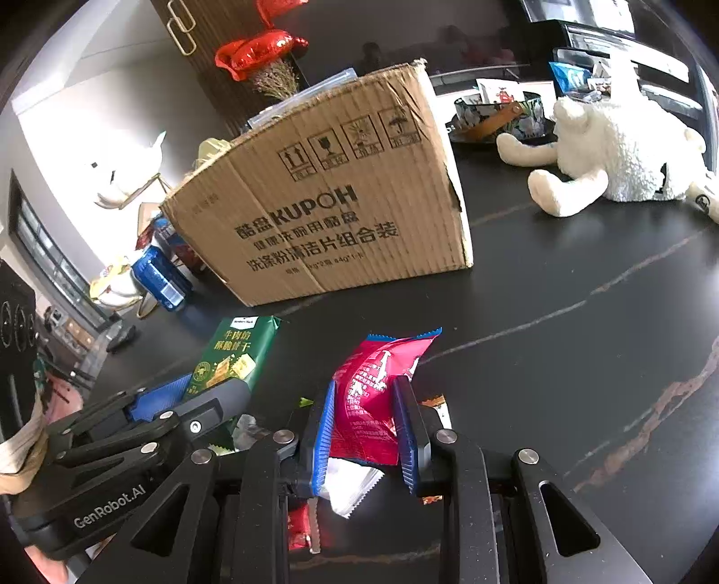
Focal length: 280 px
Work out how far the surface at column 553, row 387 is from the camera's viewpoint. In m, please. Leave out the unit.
0.123

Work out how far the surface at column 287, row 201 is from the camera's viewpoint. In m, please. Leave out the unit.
0.170

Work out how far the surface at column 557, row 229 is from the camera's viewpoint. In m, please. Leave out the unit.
0.190

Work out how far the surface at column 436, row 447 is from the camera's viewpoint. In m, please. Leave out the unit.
0.074

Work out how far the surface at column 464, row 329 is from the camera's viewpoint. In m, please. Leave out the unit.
0.172

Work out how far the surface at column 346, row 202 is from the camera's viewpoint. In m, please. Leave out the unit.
0.167

